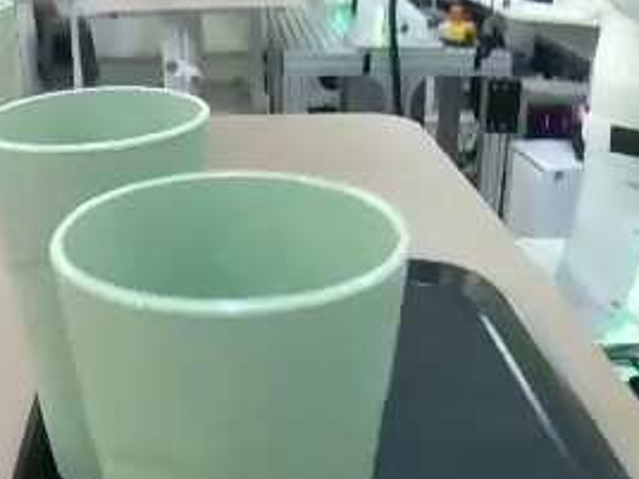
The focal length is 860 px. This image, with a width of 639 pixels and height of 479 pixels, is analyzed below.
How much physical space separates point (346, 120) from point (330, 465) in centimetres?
74.8

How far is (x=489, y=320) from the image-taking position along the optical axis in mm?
503

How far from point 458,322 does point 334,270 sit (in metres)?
0.278

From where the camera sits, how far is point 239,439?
7.41 inches

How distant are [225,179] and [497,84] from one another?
230.5 cm

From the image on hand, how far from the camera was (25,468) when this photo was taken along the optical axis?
1.116 ft

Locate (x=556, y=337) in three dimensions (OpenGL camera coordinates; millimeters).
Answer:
(142, -55, -500)

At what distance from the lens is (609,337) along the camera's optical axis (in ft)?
2.562

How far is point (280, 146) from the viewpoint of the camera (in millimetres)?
829

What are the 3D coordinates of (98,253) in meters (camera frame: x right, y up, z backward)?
(-0.058, -0.003, -0.222)

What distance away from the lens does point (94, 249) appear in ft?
0.720

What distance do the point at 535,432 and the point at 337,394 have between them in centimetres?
24.2

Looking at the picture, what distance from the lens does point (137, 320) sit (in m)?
0.175

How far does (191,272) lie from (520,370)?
0.263 meters

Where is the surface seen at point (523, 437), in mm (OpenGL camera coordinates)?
(99, -92, -399)

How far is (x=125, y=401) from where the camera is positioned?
0.623ft

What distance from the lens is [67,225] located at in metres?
0.211

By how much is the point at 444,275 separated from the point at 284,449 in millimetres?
365
